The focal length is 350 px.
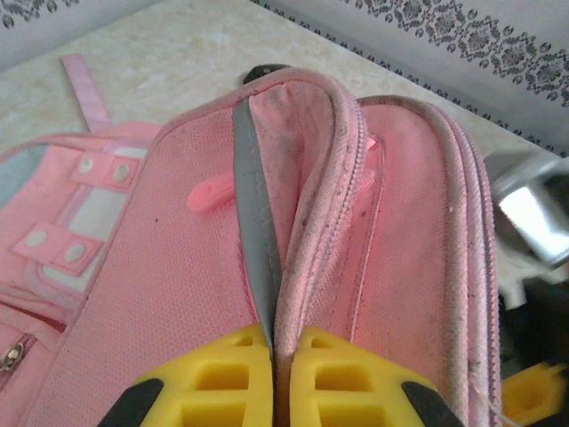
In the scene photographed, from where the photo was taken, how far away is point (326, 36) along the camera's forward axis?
0.685 metres

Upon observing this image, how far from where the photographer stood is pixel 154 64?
1.587 feet

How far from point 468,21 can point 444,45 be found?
4.9 centimetres

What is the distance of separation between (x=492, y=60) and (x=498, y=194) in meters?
0.572

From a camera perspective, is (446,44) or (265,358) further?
(446,44)

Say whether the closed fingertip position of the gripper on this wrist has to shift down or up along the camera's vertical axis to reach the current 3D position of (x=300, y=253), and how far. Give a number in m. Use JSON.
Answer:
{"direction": "up", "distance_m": 0.026}

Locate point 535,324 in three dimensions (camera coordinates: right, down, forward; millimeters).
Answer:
(114, 48, 153)

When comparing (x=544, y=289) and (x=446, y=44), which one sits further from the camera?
(x=446, y=44)

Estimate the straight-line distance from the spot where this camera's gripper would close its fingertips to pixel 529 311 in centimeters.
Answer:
12.9

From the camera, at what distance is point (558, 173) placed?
0.386ft

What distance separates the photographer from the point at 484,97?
24.04 inches

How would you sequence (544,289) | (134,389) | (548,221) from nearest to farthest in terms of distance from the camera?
1. (134,389)
2. (548,221)
3. (544,289)

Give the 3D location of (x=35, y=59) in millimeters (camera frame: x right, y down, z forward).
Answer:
(-312, -202, 444)

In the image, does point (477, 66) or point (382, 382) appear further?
point (477, 66)

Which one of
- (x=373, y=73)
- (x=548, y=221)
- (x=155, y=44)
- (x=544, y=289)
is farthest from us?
(x=373, y=73)

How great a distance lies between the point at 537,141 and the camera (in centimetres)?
61.4

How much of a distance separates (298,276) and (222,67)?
0.497m

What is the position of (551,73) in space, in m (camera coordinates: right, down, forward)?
(0.427, -0.223, 0.541)

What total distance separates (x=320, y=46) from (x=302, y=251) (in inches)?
23.53

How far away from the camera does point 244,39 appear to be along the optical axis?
562 mm

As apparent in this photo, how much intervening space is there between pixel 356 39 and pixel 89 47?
0.461m

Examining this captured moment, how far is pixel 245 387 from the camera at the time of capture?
0.071 metres

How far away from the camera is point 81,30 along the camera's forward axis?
1.619 ft

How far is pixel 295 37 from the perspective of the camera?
0.597m

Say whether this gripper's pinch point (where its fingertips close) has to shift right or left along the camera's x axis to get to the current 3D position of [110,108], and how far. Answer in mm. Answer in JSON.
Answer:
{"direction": "left", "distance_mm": 205}

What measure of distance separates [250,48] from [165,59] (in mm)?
135

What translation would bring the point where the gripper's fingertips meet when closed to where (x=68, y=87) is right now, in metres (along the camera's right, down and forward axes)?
(-0.261, -0.193, 0.334)
